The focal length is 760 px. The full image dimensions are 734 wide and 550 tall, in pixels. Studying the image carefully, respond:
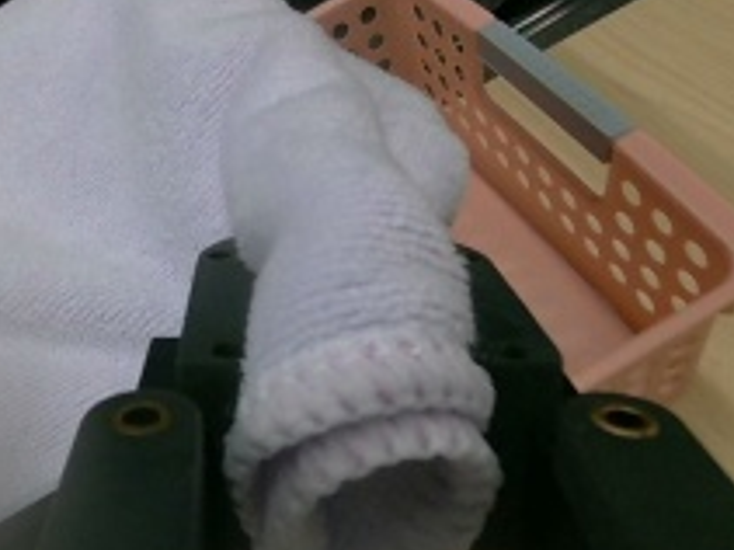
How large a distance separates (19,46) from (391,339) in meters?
0.138

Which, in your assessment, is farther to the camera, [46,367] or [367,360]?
[46,367]

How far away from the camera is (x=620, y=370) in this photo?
22.0 cm

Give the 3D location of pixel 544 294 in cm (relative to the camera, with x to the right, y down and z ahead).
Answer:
(7.2, 0.8, 32.6)

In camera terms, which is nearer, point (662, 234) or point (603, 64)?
point (662, 234)

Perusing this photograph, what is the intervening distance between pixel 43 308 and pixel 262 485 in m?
0.085

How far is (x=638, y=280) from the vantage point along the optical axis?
0.289m

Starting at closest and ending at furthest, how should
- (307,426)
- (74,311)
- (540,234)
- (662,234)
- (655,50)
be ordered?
(307,426)
(74,311)
(662,234)
(540,234)
(655,50)

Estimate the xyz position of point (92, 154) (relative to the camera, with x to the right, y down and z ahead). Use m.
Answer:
(-0.059, -0.026, 0.155)

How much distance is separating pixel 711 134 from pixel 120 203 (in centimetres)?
28.7

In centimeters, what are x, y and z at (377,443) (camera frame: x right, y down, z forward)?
(0.1, 1.5, 7.1)

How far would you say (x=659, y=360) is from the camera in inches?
9.38

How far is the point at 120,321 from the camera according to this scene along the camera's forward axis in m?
0.138

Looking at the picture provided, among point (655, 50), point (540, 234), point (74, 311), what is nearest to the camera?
point (74, 311)

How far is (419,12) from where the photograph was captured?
1.125ft

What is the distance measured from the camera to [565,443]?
0.245ft

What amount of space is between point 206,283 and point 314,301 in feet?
0.097

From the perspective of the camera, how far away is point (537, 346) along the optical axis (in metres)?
0.087

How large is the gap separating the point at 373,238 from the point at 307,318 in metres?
0.012

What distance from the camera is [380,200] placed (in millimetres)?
84

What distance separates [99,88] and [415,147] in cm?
7.5

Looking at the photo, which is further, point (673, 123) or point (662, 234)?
point (673, 123)

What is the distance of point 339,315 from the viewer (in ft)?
0.241
